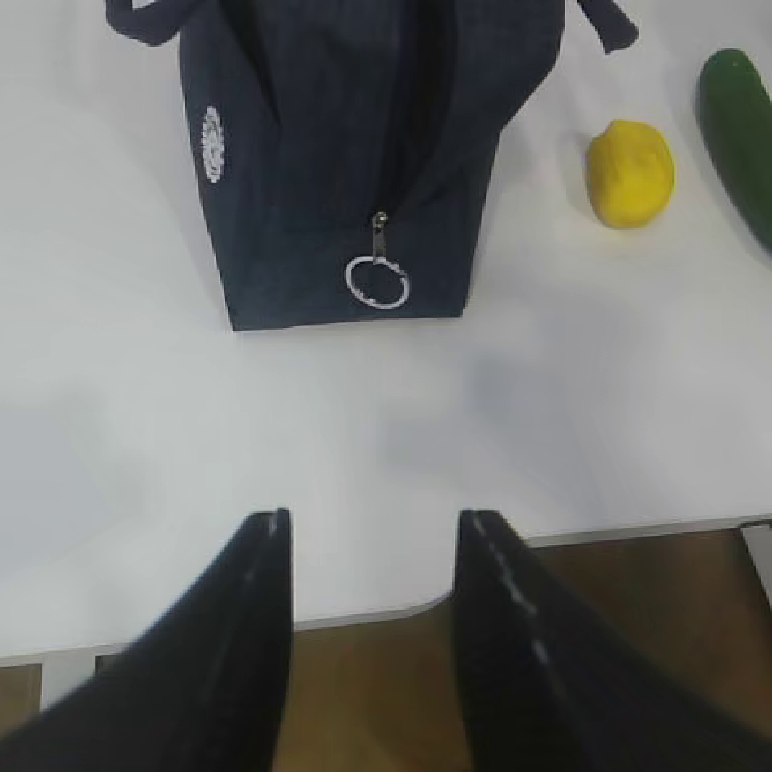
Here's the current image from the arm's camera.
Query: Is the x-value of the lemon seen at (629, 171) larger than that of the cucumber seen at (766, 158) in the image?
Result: No.
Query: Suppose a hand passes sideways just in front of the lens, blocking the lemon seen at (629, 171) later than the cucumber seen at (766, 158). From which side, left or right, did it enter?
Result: Right.
